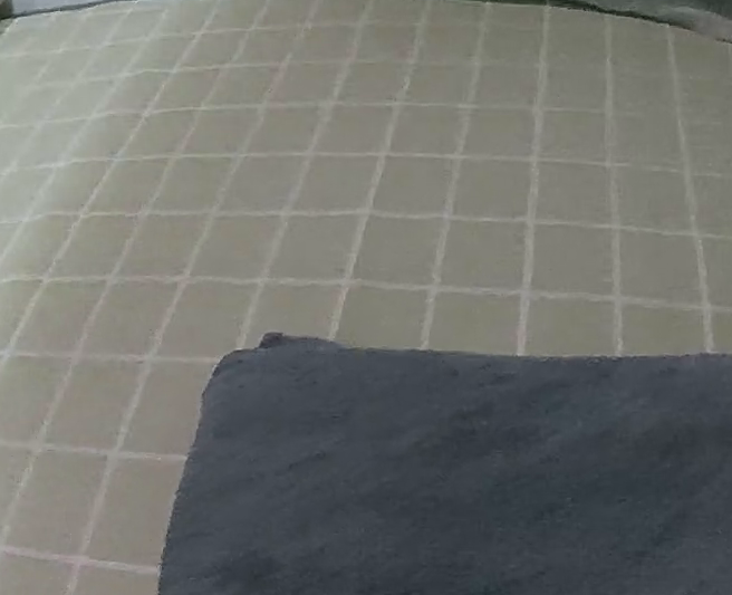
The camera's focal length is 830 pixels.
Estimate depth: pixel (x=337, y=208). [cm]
about 39 cm

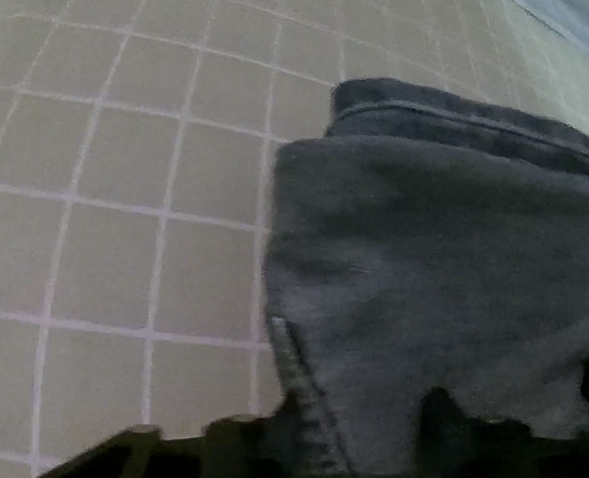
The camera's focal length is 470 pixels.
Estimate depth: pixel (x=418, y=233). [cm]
about 14 cm

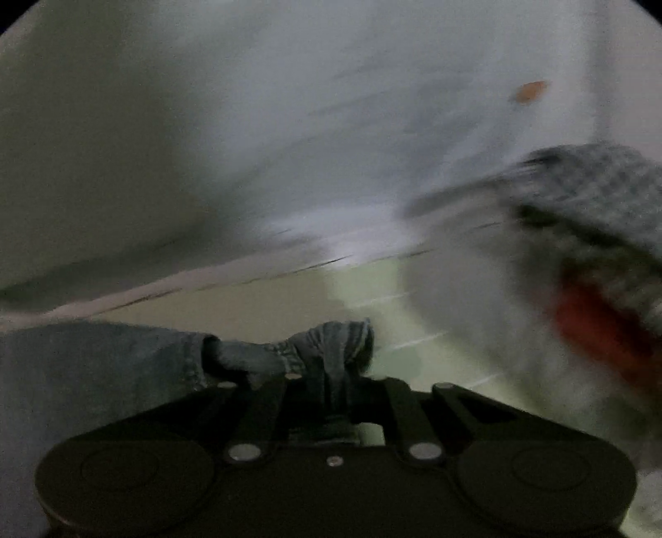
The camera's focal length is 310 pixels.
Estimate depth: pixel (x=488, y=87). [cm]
about 22 cm

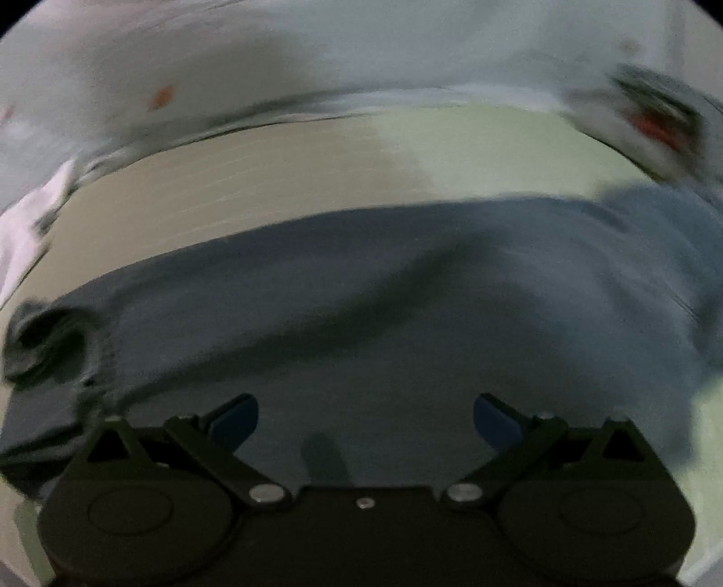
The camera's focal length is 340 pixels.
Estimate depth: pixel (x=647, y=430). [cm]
about 14 cm

